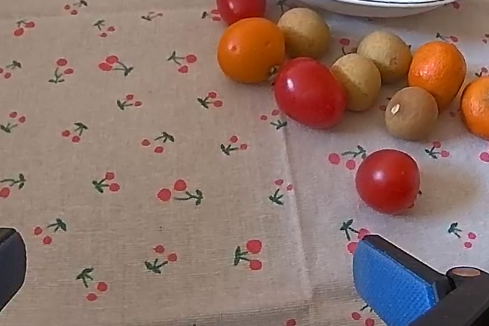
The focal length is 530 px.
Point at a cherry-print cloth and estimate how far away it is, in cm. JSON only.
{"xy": [37, 83], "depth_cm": 27.5}
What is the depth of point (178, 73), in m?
0.280
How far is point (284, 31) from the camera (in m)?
0.273
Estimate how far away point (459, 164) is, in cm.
23.4
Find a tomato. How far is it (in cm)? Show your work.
Location: (387, 181)
Edge pixels: (387, 148), (387, 213)
Span in pixels = 213 - 148 = 65 px
Physical span ≈ 2.7 cm
Distance = focal length * physical span / span in pixels = 530 * 2.7 / 65 = 22.0 cm
